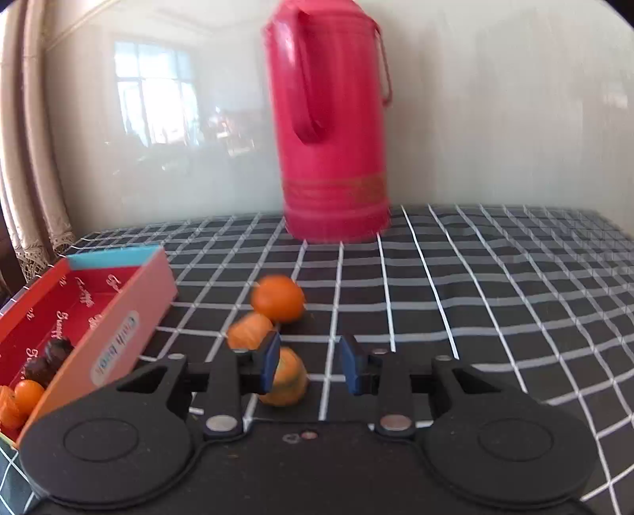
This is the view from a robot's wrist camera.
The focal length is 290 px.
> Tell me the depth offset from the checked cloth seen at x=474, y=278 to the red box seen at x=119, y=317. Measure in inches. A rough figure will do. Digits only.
-3
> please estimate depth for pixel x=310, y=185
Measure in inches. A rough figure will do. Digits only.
13
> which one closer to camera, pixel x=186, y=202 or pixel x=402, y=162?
pixel x=402, y=162
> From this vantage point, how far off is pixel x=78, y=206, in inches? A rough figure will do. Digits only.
22
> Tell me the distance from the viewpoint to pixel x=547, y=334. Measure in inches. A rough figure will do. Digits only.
7
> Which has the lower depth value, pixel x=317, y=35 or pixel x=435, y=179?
pixel x=317, y=35
